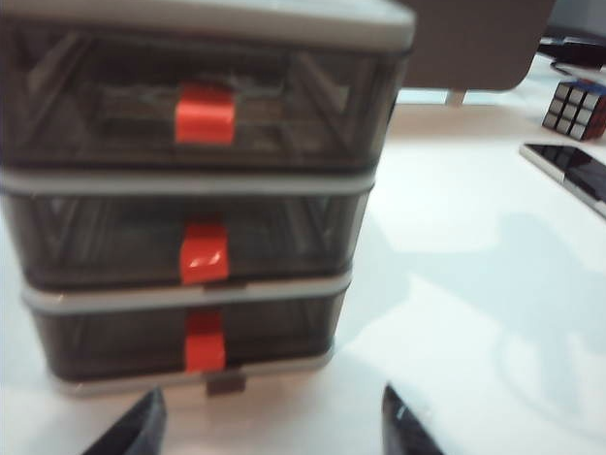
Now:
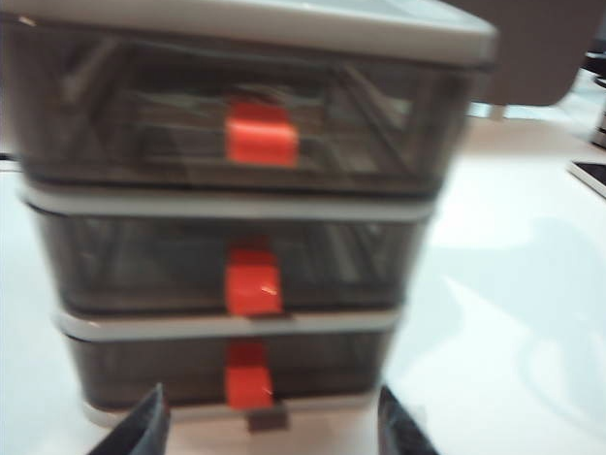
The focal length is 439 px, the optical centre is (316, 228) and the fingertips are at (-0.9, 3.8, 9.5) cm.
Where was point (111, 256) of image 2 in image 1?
[75, 235]
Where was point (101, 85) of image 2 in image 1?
[63, 76]
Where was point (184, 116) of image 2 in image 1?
[144, 103]
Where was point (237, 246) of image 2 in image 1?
[192, 222]
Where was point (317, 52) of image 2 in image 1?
[262, 43]
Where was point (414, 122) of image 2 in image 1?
[351, 106]
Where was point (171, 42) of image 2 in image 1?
[129, 35]
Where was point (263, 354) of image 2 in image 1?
[218, 322]
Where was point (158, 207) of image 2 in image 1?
[116, 186]
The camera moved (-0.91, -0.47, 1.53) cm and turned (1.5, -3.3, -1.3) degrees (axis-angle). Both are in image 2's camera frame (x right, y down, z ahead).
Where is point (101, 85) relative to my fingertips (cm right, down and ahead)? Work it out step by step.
Same point in image 1: (63, 76)
Lens distortion: small
Without the rotation = (63, 76) rotated by (-1.5, 3.3, 1.3) degrees = (101, 88)
Disparity in y = 88 − 85 = 3 px, too small to triangulate
Depth by eye ≈ 10.9 cm
Right of the camera = (x − centre x) × depth ÷ focal length = (101 − 316) × 10.9 ÷ 439 = -5.3 cm
Down from the camera = (y − centre y) × depth ÷ focal length = (85 − 228) × 10.9 ÷ 439 = -3.6 cm
Offset = (right, down, depth) − fingertips = (-5.3, -3.6, 10.9) − (-0.9, 3.8, 9.5) = (-4.4, -7.4, 1.4) cm
Would closing now pinch that exact spot? no
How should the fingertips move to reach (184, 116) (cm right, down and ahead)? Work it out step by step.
Same point in image 1: (144, 103)
Lens distortion: small
Without the rotation = (144, 103) rotated by (-1.5, 3.3, 1.3) degrees = (176, 114)
Disparity in x = 176 − 184 = -8 px, too small to triangulate
Depth by eye ≈ 11.6 cm
Right of the camera = (x − centre x) × depth ÷ focal length = (184 − 316) × 11.6 ÷ 439 = -3.5 cm
Down from the camera = (y − centre y) × depth ÷ focal length = (116 − 228) × 11.6 ÷ 439 = -3.0 cm
Offset = (right, down, depth) − fingertips = (-3.5, -3.0, 11.6) − (-0.9, 3.8, 9.5) = (-2.6, -6.8, 2.1) cm
Would closing now pinch that exact spot? no
